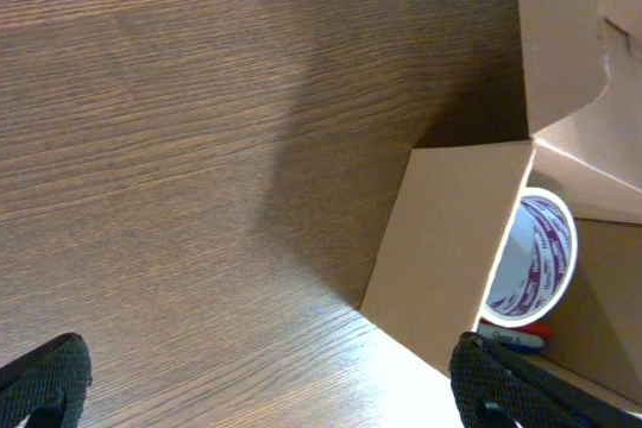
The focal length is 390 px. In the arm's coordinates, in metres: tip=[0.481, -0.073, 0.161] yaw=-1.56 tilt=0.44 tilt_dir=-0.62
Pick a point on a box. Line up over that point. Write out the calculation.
Box: pixel (586, 158)
Where the gripper would land: (204, 239)
Error right in the picture: about 0.210 m
Error up in the picture: about 0.055 m
Picture right, in the arm's axes = (cos(yaw), sin(yaw)) = (cos(-1.56), sin(-1.56)) = (0.011, -1.000)
Picture up, in the arm's axes = (-sin(yaw), cos(yaw)) = (1.000, 0.011)
Move = error right * picture right + error up * picture up = 0.210 * (0.011, -1.000) + 0.055 * (1.000, 0.011) = (0.057, -0.209) m
Goal = tip + move = (0.481, -0.073) + (0.057, -0.209) = (0.538, -0.282) m
Distance to move = sqrt(0.057^2 + (-0.209)^2) = 0.217 m
Lined up to begin with (within 0.02 m)? 0.217 >= 0.02, so no
